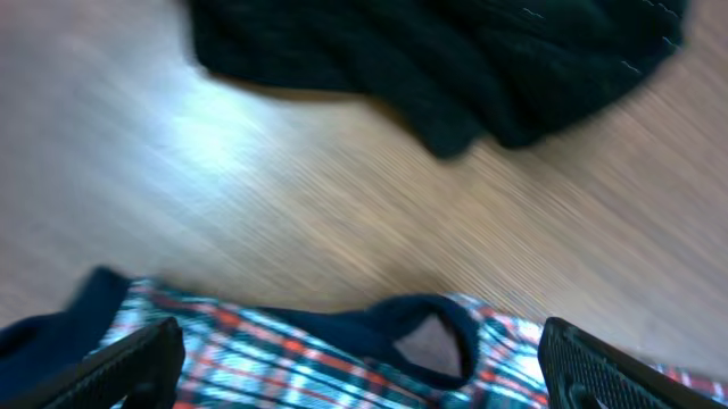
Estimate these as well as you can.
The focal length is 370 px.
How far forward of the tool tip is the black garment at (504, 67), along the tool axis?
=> The black garment at (504, 67) is 0.12 metres ahead.
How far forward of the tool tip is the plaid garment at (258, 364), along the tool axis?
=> The plaid garment at (258, 364) is 0.07 metres ahead.
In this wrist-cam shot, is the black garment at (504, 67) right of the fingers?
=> yes
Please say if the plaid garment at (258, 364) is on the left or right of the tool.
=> It's left for the plaid garment at (258, 364).
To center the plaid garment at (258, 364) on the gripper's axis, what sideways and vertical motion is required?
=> It's 0.06 metres to the left and 0.09 metres down.
